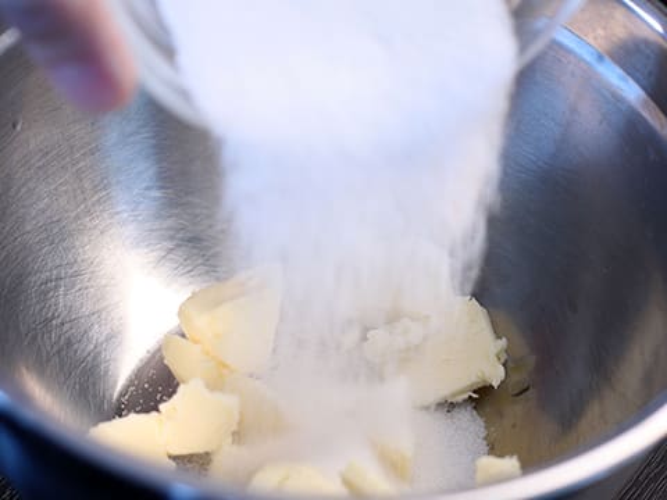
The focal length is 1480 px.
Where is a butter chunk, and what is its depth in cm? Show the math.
Location: (445, 356)
Edge pixels: (378, 368), (506, 345)
Span in the image = sqrt((506 - 378)^2 + (368 - 345)^2) = 130 px
Physical span ≈ 3.7 cm
Depth = focal length * physical span / span in the image = 1480 * 3.7 / 130 = 42.1 cm
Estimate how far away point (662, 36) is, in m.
0.40
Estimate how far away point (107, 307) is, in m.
0.43
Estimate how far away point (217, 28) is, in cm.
34.9
